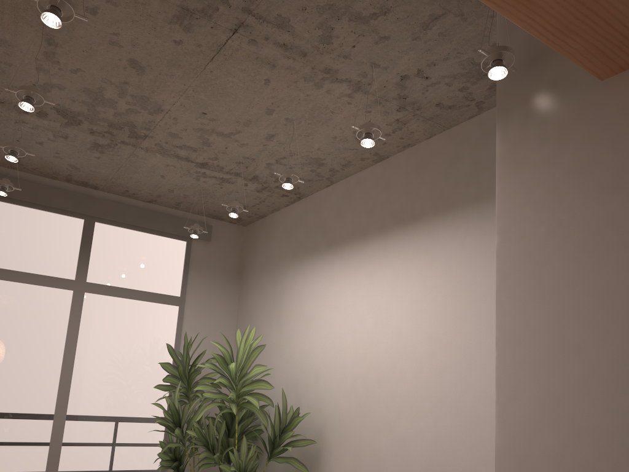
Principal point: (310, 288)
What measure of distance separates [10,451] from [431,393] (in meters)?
3.59

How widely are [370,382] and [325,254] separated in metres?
1.26

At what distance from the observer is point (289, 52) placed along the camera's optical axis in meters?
2.90

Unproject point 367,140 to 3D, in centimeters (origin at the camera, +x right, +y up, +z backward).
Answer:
(30, 77, -283)

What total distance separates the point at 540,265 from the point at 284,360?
316 centimetres

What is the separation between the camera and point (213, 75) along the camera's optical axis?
3173 mm

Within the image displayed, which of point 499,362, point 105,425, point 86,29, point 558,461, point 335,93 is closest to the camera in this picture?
point 558,461

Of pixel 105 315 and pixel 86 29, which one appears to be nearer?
pixel 86 29

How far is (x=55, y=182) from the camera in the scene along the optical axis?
5.05 meters

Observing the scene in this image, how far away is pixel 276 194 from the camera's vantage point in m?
5.03

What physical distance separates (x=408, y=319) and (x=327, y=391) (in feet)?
3.37

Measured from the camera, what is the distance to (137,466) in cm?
514

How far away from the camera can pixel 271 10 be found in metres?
2.59

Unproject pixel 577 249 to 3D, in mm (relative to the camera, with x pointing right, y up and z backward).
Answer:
(949, 138, -1926)

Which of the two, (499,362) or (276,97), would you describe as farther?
(276,97)

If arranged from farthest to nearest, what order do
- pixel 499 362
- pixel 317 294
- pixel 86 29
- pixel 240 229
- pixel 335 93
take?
pixel 240 229 → pixel 317 294 → pixel 335 93 → pixel 86 29 → pixel 499 362

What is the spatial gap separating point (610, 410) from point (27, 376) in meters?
4.57

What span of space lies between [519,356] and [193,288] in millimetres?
4155

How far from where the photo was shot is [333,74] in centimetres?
308

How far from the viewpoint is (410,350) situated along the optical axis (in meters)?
3.57

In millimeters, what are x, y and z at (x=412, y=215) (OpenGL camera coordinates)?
(709, 509, -3767)

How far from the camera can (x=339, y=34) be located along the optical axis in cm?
273

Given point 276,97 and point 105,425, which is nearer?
point 276,97
